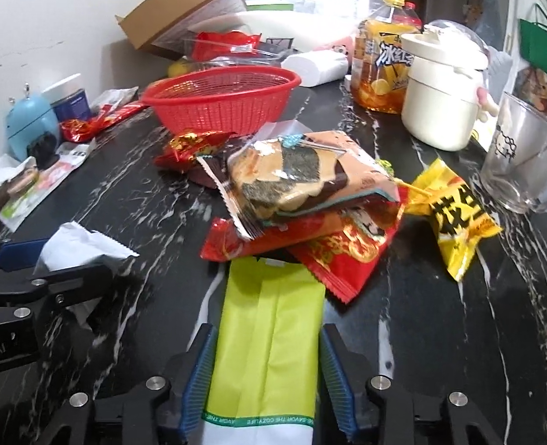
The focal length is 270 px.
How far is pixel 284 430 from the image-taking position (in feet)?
0.267

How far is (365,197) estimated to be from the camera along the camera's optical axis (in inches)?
5.49

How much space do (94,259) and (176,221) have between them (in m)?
0.073

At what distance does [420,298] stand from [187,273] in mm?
138

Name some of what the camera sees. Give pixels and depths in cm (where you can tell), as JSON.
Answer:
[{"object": "drink bottle", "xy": [388, 60], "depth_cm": 30.5}, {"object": "yellow packet", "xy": [456, 218], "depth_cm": 14.9}, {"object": "seaweed cracker bag", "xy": [300, 174], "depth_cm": 13.5}, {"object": "white pot", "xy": [441, 96], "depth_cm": 23.5}, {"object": "glass mug", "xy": [524, 161]}]

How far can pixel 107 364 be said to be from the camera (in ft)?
0.351

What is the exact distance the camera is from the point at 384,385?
0.221ft

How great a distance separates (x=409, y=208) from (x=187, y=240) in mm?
148

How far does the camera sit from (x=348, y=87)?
1.454ft

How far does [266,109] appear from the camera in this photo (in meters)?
0.253

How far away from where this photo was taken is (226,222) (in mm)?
167

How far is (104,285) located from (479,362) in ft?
0.696

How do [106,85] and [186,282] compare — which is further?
[106,85]

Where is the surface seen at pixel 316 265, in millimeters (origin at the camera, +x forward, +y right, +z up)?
(144, 23, -23)

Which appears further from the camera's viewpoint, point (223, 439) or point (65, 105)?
point (65, 105)

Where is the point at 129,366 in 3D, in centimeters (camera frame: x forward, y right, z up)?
(10.8, -7.3, -7.0)

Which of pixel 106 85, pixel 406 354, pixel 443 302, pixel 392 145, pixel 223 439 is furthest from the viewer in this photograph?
pixel 106 85

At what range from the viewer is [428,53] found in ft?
0.676
